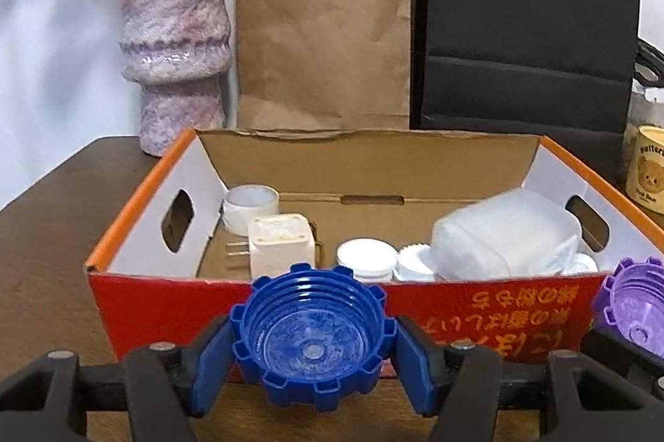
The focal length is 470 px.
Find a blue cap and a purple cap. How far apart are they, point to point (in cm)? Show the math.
Blue cap: pixel (315, 334), depth ≈ 15.3 cm
Purple cap: pixel (651, 302), depth ≈ 15.8 cm
Gap in the image plane ≈ 14.1 cm
Depth gap = 15.8 - 15.3 = 0.5 cm
Straight-line distance = √(gap in the image plane² + depth gap²) = √(14.1² + 0.5²) = 14.1 cm
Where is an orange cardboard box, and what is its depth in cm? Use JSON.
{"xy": [392, 172], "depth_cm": 42.5}
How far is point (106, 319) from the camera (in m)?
0.214
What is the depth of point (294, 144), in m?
0.414
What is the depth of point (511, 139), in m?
0.407
